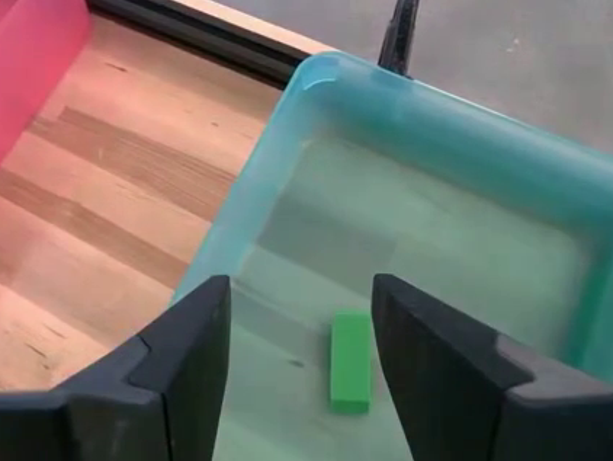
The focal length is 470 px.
Is the teal bin seen at (603, 213) farther than 0.095m from the gripper's fingertips by straight-line distance?
Answer:
Yes.
To bring the green eraser seen at (349, 362) into line with the stationary gripper, toward which side of the picture should it be moved?
Answer:
Left.
Vertically in the image, from the green eraser seen at (349, 362) to the teal bin seen at (603, 213): up or down?
Answer:
Up.
Does pushing the gripper 0.05m ahead make its fingertips undershoot the green eraser seen at (349, 362)?
Answer:
Yes.
